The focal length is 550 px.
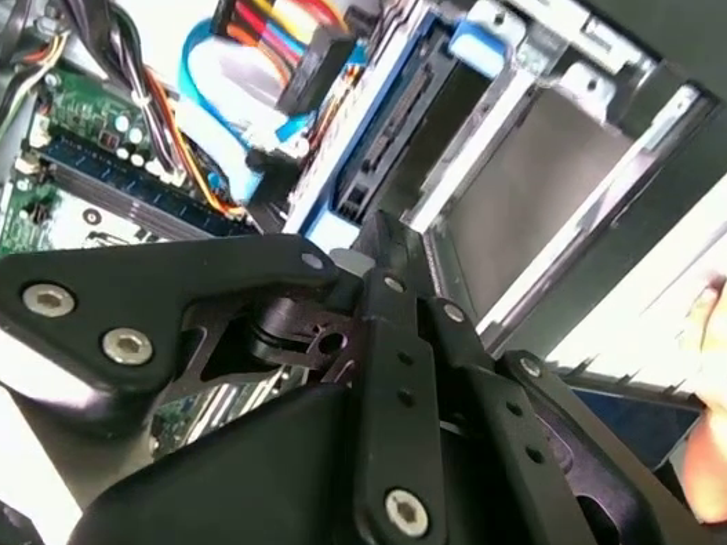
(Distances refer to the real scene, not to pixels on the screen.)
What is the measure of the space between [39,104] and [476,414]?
0.317 meters

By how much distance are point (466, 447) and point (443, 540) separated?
2.9 cm

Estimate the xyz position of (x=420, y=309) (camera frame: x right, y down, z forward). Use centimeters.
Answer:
(1.3, 0.9, 12.9)

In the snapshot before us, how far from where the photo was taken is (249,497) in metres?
0.063

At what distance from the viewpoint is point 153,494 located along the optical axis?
0.190ft

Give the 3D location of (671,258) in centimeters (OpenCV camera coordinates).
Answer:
(21.4, -0.9, 38.3)

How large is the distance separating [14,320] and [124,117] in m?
0.278

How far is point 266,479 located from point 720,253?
409 mm

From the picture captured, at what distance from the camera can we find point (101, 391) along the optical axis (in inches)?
2.48

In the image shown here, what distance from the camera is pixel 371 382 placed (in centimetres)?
8.2

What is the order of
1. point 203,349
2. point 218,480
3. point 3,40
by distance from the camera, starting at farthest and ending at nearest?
point 3,40 → point 203,349 → point 218,480

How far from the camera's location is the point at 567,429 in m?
0.109

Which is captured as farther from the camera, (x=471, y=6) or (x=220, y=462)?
(x=471, y=6)

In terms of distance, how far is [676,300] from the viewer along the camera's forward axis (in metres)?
0.401

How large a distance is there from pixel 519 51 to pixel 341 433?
13.5 centimetres

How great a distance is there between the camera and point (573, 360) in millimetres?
428

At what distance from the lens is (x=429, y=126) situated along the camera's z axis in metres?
0.181

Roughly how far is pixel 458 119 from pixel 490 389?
0.109 m

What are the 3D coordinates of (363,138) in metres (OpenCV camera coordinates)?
(0.000, -0.047, 0.192)

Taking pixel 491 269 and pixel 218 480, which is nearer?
pixel 218 480

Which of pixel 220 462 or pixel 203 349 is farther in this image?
pixel 203 349

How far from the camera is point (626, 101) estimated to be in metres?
0.164

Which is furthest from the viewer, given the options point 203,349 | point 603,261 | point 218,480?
point 603,261
